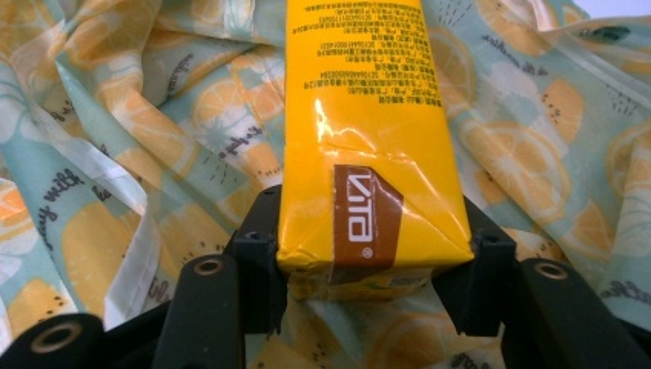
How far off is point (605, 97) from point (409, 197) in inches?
5.12

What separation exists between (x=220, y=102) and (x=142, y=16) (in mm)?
47

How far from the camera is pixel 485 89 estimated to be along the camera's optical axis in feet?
0.451

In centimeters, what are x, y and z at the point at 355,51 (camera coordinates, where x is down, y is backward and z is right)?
(-3.1, -7.6, 0.7)

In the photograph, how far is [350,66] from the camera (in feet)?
0.243

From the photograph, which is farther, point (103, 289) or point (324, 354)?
point (324, 354)

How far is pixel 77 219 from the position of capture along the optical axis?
79 mm

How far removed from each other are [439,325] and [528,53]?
12.2 centimetres

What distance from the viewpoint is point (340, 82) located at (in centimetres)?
7.3

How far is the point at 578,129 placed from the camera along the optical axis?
137 millimetres

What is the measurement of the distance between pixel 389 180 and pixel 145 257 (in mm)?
58

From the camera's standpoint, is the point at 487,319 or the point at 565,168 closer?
the point at 487,319

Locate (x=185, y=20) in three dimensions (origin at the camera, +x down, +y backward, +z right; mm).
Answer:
(-77, -155, -65)

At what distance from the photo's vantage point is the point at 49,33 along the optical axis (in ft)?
0.413

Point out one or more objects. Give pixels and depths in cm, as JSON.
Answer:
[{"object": "yellow drink carton", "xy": [369, 139], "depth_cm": 6.8}, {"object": "cloth", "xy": [115, 116], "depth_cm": 10.5}]

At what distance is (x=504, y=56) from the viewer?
5.42 inches

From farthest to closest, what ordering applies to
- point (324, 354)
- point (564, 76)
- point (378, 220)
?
point (564, 76) → point (324, 354) → point (378, 220)

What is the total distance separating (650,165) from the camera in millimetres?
115
